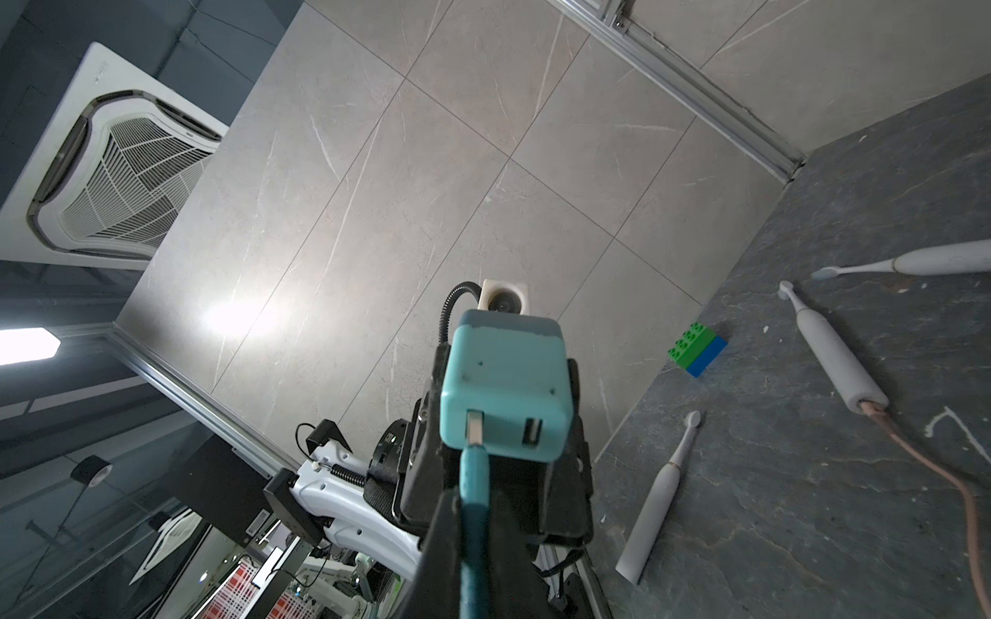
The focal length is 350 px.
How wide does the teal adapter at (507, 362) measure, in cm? 3.9 cm
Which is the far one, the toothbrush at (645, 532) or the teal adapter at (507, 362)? The toothbrush
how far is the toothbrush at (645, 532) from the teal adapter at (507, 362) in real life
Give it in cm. 41.5 cm
